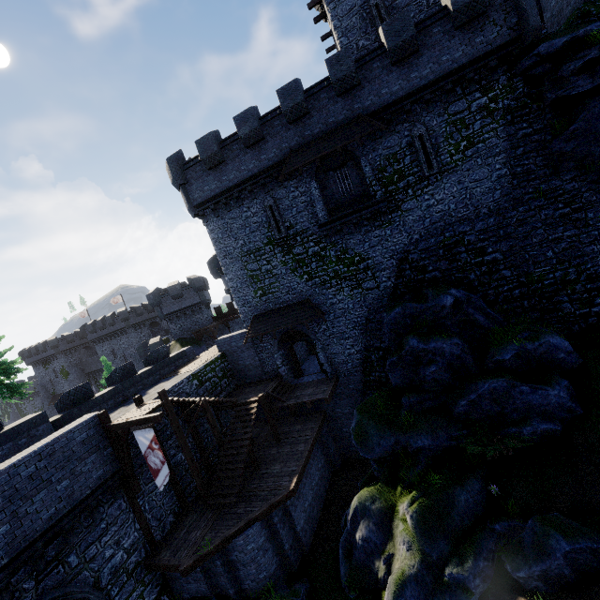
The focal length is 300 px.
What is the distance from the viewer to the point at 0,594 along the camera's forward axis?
9289 mm

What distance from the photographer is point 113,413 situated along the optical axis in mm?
16078

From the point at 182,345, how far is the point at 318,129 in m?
29.1

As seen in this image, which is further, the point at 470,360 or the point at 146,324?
the point at 146,324

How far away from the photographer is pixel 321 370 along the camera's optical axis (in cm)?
2158

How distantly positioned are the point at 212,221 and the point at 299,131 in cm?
819

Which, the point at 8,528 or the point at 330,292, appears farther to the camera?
the point at 330,292

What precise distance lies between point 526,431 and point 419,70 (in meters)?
17.3

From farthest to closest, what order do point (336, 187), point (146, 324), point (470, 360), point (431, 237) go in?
1. point (146, 324)
2. point (336, 187)
3. point (431, 237)
4. point (470, 360)

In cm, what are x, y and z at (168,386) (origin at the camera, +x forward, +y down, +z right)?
(1778, 514, -781)

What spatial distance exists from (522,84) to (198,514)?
1036 inches

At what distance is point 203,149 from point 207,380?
49.0 ft

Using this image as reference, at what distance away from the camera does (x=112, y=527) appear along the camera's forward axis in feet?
41.5

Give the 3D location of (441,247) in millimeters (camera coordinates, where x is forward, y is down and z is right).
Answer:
(16453, -2854, 7738)

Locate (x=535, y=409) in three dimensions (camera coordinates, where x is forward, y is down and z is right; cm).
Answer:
(1197, 436, 941)

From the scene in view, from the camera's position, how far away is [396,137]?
1633 cm

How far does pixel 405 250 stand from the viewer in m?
17.3

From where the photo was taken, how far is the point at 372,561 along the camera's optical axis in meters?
12.7

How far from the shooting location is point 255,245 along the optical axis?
20.2 meters

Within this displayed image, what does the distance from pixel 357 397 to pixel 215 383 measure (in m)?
9.77

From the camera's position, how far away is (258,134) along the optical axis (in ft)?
58.5

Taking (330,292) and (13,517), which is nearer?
(13,517)

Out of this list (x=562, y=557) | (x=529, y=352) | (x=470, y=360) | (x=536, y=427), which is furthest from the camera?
(x=470, y=360)
